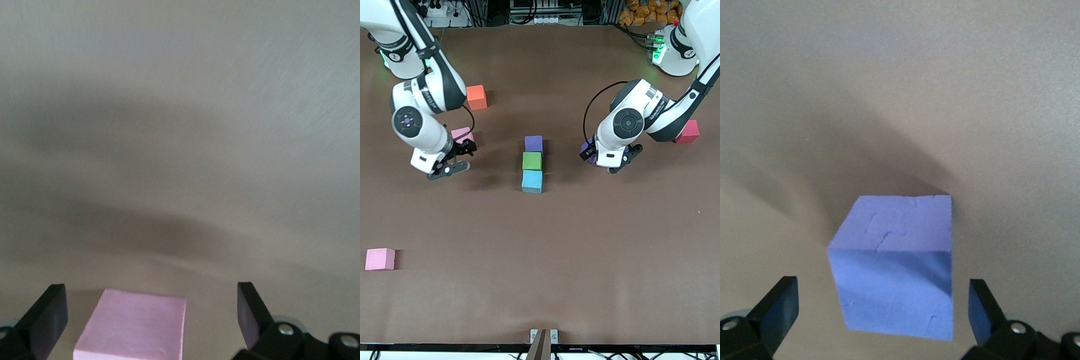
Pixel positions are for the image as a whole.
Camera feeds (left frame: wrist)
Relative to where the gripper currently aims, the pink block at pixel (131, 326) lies 1.6 cm left and 4.1 cm down.
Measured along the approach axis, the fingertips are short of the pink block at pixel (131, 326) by 2.6 cm.
